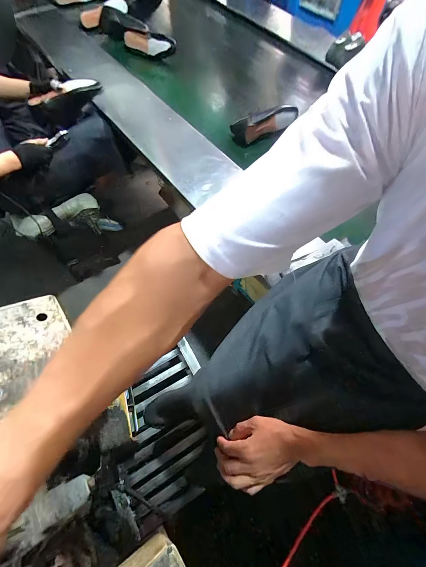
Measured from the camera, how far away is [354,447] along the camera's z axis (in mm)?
416

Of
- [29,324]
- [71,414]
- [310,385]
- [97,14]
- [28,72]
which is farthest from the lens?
[28,72]

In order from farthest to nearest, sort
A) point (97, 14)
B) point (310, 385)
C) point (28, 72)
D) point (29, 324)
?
point (28, 72) > point (97, 14) > point (29, 324) > point (310, 385)

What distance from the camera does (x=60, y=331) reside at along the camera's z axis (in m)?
0.57

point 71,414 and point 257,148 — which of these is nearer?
point 71,414

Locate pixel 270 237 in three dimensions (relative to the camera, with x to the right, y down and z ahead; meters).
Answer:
(0.046, -0.037, 0.214)

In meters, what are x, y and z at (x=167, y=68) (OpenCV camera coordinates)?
(-0.256, -1.215, 1.492)

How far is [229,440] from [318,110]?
0.50 m

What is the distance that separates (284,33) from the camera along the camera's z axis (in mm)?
1840

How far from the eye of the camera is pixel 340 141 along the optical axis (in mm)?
191

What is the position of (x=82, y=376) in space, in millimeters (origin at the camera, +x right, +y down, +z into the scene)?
(-100, 71, 202)

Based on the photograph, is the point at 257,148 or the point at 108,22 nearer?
the point at 257,148

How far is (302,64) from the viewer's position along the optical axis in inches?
48.82

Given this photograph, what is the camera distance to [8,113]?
0.99 meters

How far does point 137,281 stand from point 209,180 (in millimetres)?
735

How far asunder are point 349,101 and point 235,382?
469mm

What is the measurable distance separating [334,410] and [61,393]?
1.494 ft

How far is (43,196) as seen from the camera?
1065mm

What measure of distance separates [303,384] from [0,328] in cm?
61.3

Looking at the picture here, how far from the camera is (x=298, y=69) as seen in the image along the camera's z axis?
1.25 m

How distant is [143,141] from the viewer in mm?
1023

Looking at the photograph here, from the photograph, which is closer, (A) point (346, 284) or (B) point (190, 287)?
(B) point (190, 287)
